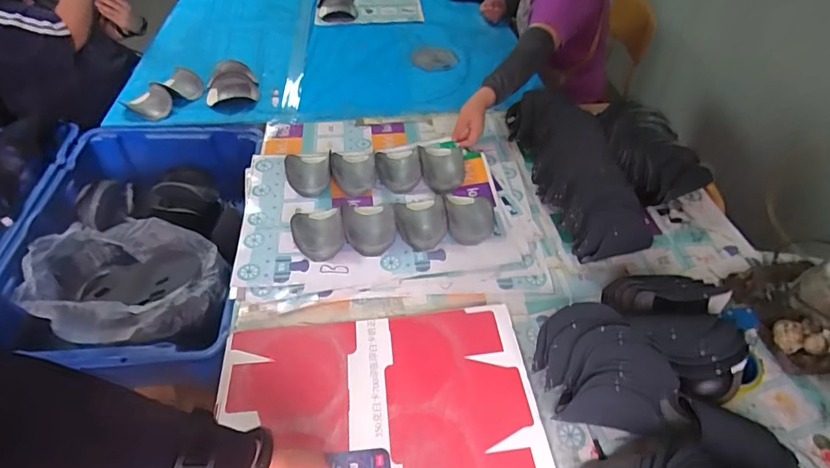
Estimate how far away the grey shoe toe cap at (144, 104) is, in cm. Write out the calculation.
Edge pixels: (131, 111), (165, 88)
Real size ≈ 10.9 cm
Size in pixels = √((165 − 131)² + (111 − 88)²) = 41 px
Focal length ≈ 460 px
Distance = focal length × real size / size in pixels = 460 × 10.9 / 41 = 122.3 cm
